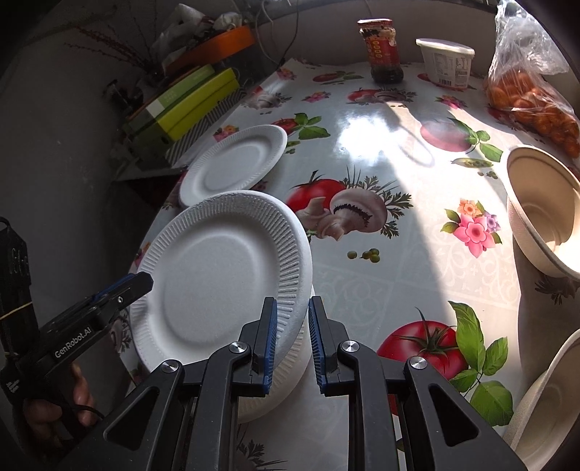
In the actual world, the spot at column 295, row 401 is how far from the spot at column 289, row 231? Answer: The distance from the spot at column 295, row 401 to the spot at column 289, row 231 is 11.8 centimeters.
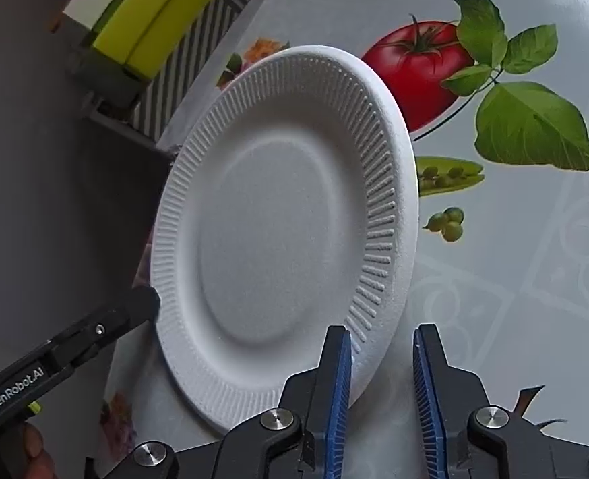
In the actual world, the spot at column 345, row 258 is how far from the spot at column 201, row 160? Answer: The distance from the spot at column 345, row 258 to the spot at column 201, row 160 is 11.6 centimeters.
